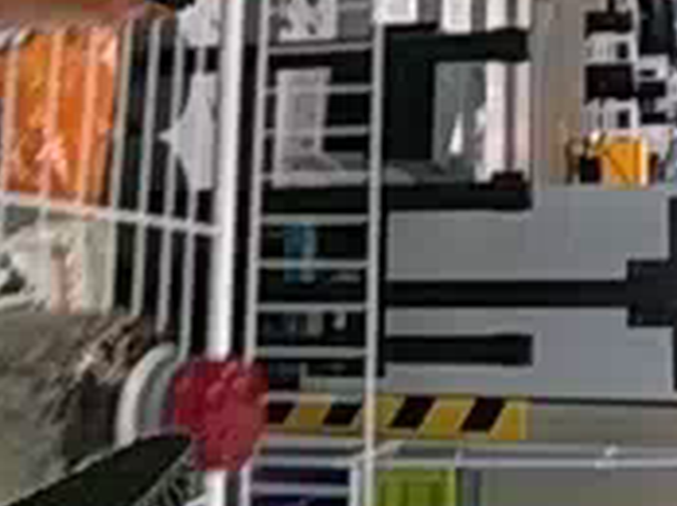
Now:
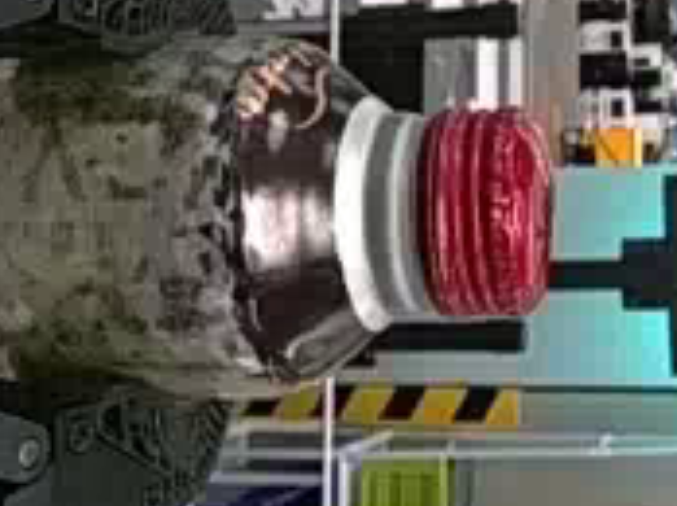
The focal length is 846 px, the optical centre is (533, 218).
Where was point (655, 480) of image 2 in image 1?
[656, 491]
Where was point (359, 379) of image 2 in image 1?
[371, 389]
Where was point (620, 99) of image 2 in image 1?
[626, 110]
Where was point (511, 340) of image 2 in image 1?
[519, 354]
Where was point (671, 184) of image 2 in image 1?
[673, 206]
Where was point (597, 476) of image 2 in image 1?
[600, 486]
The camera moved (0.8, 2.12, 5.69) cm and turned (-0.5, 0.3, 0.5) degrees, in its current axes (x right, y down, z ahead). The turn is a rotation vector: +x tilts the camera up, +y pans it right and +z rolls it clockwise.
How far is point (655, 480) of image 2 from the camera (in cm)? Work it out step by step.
In image 1: (656, 491)
Lens distortion: small
With the camera's turn undone = (656, 491) rotated by (0.5, -0.3, -0.5) degrees = (653, 482)
Shift in x = 653 - 655 = -2 px, too small to triangulate
Estimated depth ≈ 197.2 cm
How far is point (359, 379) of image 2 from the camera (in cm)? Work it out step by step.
In image 1: (371, 389)
Lens distortion: small
With the camera's turn undone = (371, 389) rotated by (0.5, -0.3, -0.5) degrees = (368, 383)
Shift in x = 368 - 359 = 9 px, too small to triangulate
Estimated depth ≈ 211.0 cm
